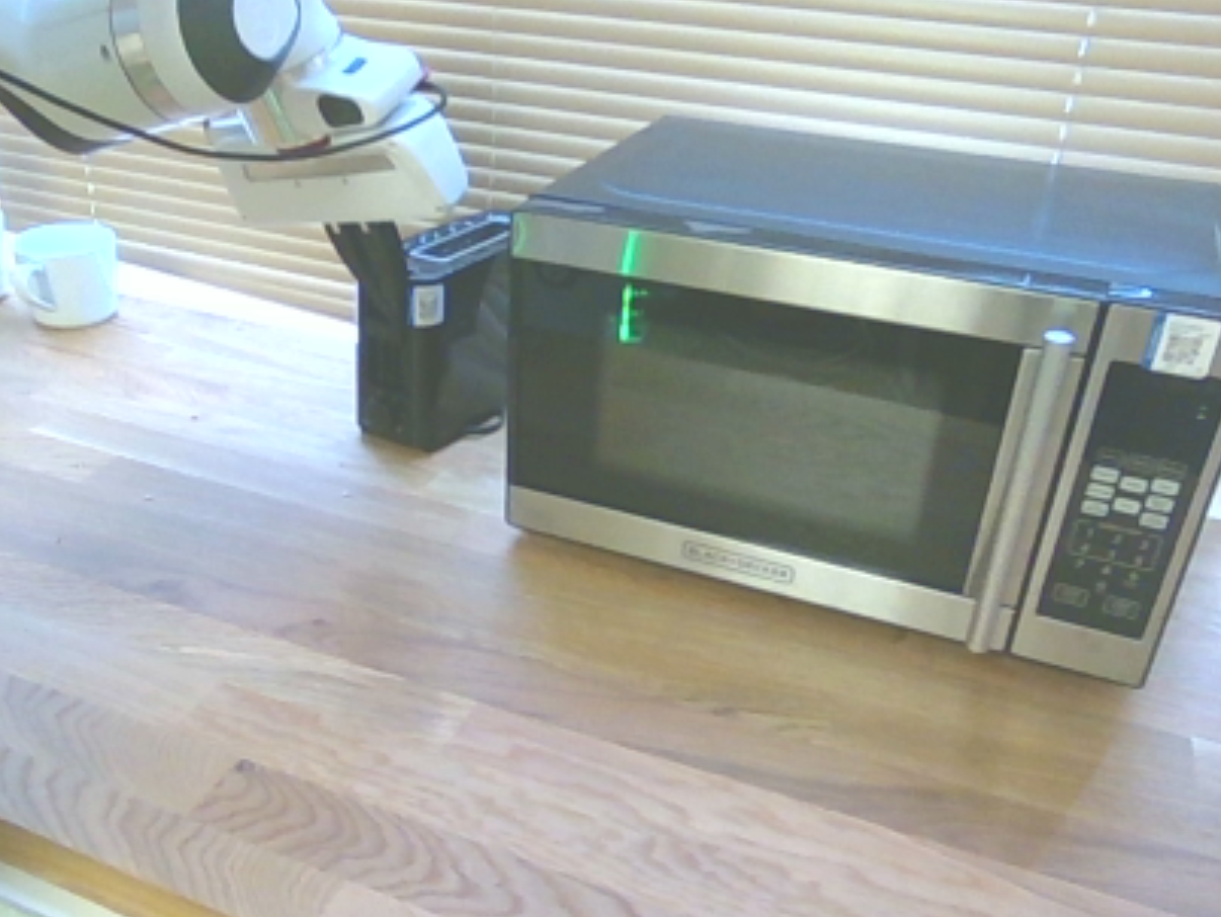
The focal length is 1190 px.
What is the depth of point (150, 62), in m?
0.672
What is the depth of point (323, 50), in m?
0.769
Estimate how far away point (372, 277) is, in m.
0.906
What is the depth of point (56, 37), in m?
0.691
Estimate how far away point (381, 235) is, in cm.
86.7
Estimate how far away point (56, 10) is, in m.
0.694
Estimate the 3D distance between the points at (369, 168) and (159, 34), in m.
0.187
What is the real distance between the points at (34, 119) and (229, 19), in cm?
14.7
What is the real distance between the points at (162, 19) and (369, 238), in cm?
24.7
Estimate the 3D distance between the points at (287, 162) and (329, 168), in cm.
3.7
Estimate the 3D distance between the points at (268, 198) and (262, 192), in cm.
0.6
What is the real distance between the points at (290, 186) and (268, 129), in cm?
7.3
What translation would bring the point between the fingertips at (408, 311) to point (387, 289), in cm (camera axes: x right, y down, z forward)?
-1.4, -1.2, -2.4
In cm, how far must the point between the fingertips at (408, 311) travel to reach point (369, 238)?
7.6
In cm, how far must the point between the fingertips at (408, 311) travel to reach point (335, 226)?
8.9
